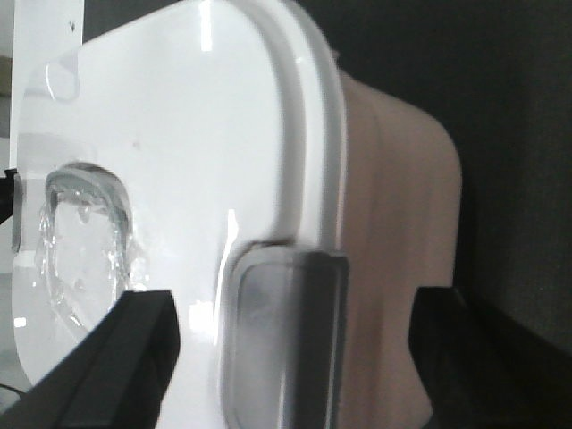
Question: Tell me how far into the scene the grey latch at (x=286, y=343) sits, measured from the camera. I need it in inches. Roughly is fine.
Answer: 4in.

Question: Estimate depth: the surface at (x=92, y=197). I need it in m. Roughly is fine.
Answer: 0.20m.

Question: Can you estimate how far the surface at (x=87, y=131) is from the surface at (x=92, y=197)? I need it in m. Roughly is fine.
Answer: 0.04m.

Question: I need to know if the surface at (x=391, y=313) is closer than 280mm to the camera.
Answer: Yep.

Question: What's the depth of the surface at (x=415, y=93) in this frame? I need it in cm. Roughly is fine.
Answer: 24cm.

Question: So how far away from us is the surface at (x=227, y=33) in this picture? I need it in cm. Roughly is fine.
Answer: 13cm.

